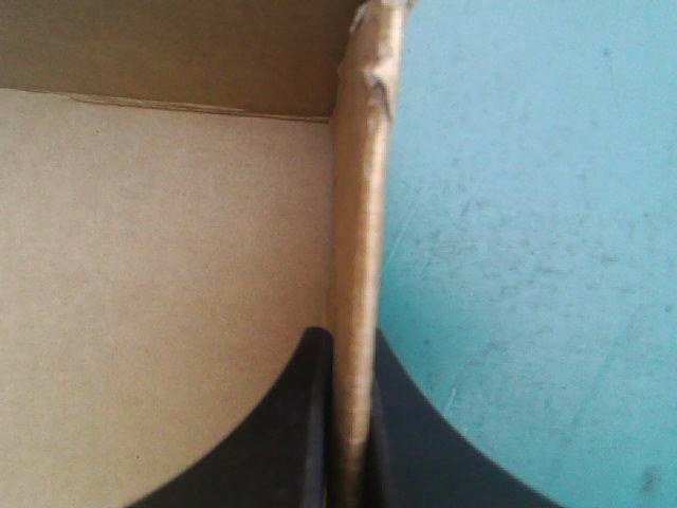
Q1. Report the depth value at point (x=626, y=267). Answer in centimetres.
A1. Close to 16.9 cm.

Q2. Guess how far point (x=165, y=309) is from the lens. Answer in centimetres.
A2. Maybe 17.2 cm.

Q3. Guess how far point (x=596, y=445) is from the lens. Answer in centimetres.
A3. Somewhere near 17.2 cm.

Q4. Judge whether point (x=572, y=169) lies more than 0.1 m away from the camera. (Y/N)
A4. Y.

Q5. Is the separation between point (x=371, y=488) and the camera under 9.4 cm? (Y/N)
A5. Y.

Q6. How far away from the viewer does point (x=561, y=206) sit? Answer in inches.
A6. Close to 6.7 in.

